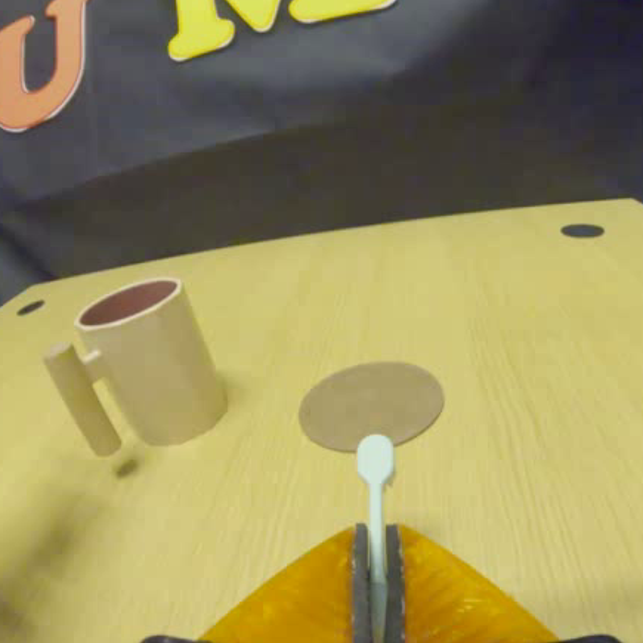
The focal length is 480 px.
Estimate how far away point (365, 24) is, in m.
0.532
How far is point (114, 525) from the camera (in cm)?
20.1
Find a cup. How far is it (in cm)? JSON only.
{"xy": [148, 355], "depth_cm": 23.4}
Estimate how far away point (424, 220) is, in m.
0.662
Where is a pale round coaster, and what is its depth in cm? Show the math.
Position in the image: (377, 399)
Edges: (301, 416), (442, 394)
Size in the image = √((442 - 301)² + (416 - 394)²) = 143 px
Actual size ≈ 8.6 cm
Distance = focal length · actual size / size in the image = 480 · 8.6 / 143 = 28.9 cm
